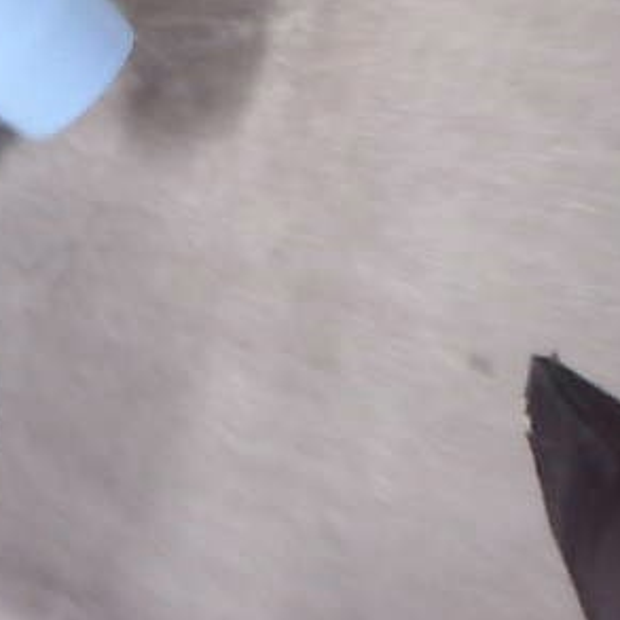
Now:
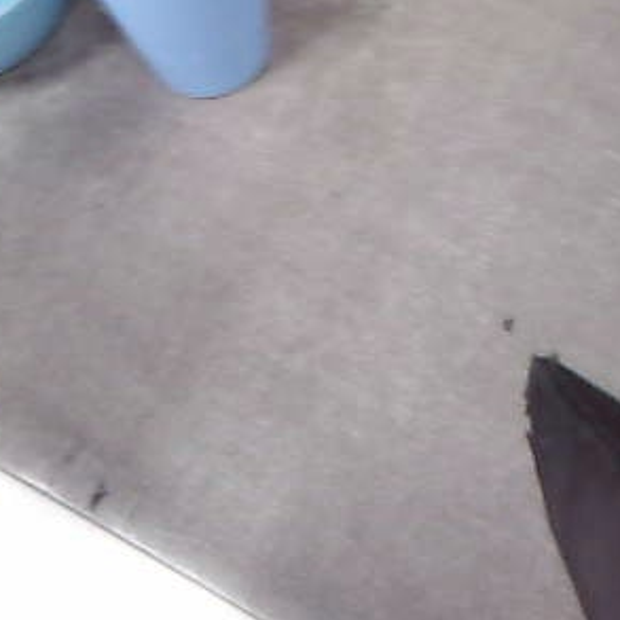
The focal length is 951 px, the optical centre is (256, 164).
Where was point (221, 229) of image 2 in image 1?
[161, 313]
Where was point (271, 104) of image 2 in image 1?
[194, 162]
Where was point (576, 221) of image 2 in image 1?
[536, 233]
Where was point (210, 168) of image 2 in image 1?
[140, 246]
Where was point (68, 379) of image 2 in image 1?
[27, 515]
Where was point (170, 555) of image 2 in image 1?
out of view
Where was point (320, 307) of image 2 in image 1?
[279, 383]
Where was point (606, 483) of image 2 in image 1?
on the gripper
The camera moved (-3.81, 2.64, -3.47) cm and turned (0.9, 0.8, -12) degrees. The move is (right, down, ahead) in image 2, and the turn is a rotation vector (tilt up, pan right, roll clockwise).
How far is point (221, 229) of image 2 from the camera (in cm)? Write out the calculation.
In image 1: (161, 313)
Lens distortion: small
With the camera's turn undone = (161, 313) rotated by (-0.9, -0.8, 12) degrees = (117, 304)
Disparity in x = 117 - 221 = -104 px
Pixels from centre = 117 - 256 = -139 px
Depth = (focal length * move right - pixels from centre * move ahead) / disparity = (951 * (-3.81) - (-139) * (-3.47)) / (-104) = (-3623.31 - 482.33) / (-104) = -4105.64 / (-104) = 39.5 cm
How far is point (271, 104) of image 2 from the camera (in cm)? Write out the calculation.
In image 1: (194, 162)
Lens distortion: small
With the camera's turn undone = (194, 162) rotated by (-0.9, -0.8, 12) degrees = (181, 163)
Disparity in x = 181 - 271 = -90 px
Pixels from centre = 181 - 256 = -75 px
Depth = (focal length * move right - pixels from centre * move ahead) / disparity = (951 * (-3.81) - (-75) * (-3.47)) / (-90) = (-3623.31 - 260.25) / (-90) = -3883.56 / (-90) = 43.2 cm
